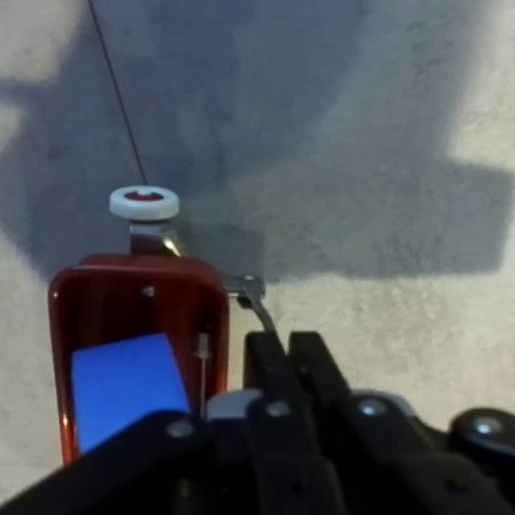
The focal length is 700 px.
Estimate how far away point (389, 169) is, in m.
0.205
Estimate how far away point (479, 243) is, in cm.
20.3
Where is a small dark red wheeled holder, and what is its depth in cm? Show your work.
Pixel: (148, 292)
Opposite edges: (50, 329), (228, 312)
Size in pixels = √((228 - 50)² + (329 - 312)²) = 179 px
True size ≈ 4.6 cm
Distance from the camera = focal length · true size / size in pixels = 700 · 4.6 / 179 = 18.0 cm
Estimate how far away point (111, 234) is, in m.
0.244
